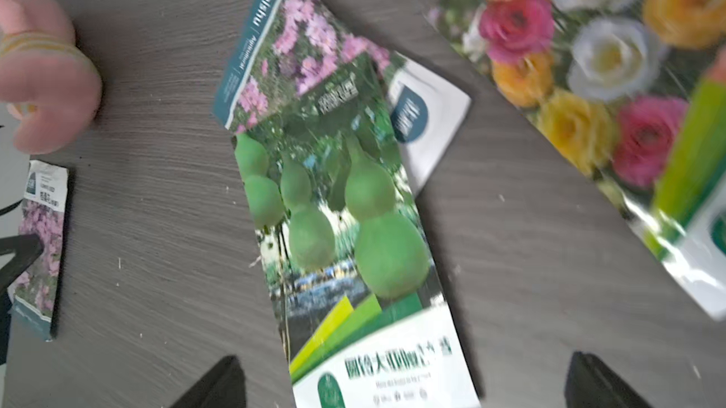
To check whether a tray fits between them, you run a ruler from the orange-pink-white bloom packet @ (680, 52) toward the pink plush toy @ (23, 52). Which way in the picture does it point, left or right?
left

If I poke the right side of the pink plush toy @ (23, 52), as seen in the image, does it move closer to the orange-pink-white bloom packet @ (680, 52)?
no

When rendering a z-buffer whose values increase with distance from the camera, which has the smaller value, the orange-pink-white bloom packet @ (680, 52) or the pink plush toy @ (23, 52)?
the orange-pink-white bloom packet

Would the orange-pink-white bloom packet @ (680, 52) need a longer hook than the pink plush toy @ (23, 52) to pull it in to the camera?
no

